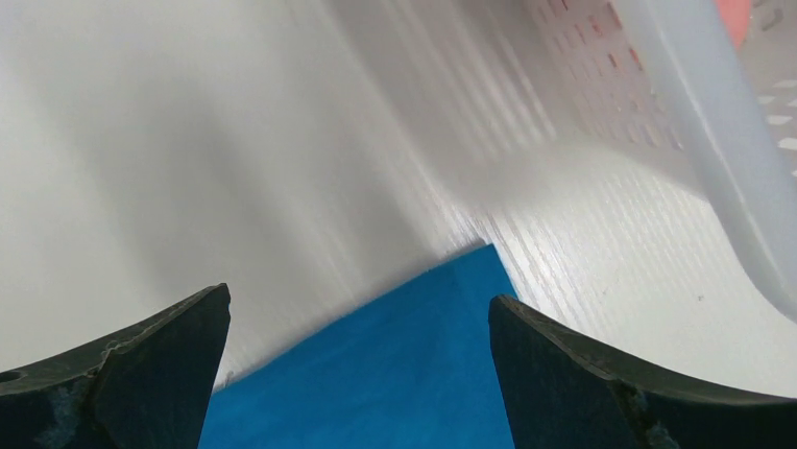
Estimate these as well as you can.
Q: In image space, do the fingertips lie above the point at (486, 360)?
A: Yes.
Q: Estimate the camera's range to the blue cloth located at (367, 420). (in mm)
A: It's about 198 millimetres away.
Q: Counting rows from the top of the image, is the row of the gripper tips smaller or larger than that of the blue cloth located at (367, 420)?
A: The row number is smaller for the gripper tips.
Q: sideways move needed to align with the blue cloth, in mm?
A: Should be 4 millimetres to the right.
